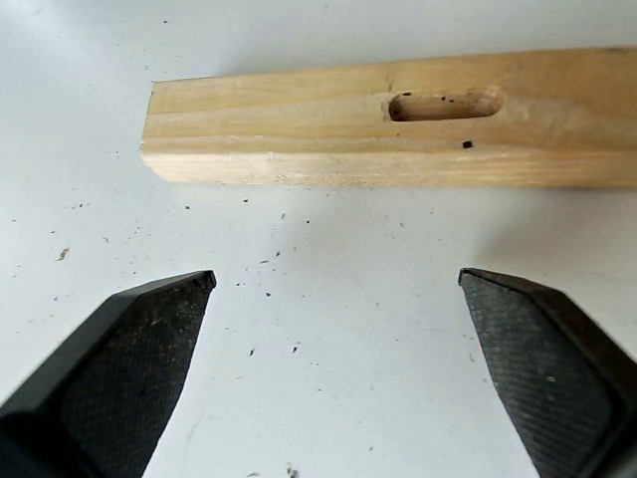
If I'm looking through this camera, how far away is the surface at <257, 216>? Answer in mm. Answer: 130 mm
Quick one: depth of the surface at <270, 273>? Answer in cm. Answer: 12 cm
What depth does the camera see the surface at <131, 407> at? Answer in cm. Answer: 6 cm
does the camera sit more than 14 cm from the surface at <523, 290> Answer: no
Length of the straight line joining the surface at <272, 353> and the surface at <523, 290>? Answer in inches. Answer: 3 in
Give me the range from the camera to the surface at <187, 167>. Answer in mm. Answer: 128 mm
